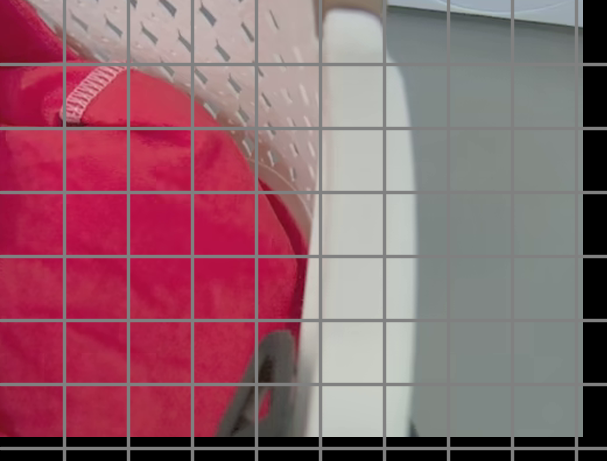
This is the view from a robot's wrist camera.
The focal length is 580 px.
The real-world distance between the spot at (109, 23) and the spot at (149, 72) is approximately 1.9 cm.
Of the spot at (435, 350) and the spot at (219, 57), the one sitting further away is the spot at (435, 350).
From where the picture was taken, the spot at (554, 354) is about 21.2 cm away.
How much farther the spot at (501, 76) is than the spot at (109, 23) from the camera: 5.9 cm.
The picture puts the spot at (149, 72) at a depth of 19.2 cm.
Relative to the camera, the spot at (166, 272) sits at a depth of 15.3 cm.
